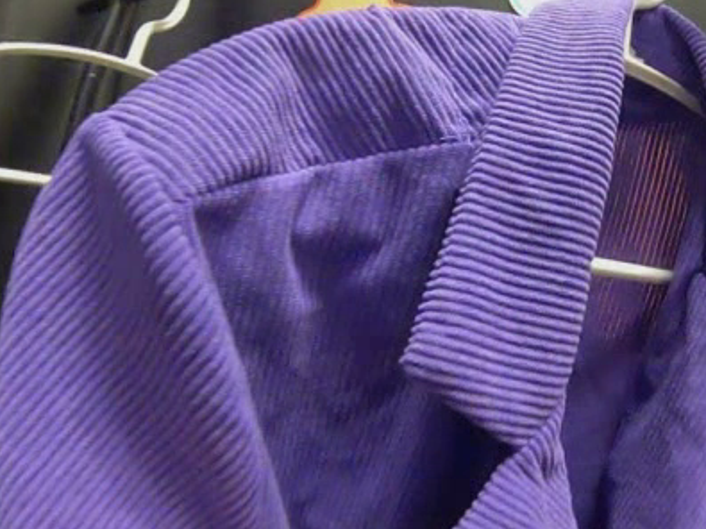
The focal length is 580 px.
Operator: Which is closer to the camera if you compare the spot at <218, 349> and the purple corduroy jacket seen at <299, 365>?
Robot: The spot at <218, 349>
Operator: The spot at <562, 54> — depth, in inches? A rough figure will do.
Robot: 7 in
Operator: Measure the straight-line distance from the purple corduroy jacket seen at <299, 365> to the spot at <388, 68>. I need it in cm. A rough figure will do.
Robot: 11 cm
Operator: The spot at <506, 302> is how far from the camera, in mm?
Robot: 150 mm
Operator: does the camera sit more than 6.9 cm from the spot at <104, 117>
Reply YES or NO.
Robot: YES
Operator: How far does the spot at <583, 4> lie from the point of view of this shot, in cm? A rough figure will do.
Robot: 19 cm
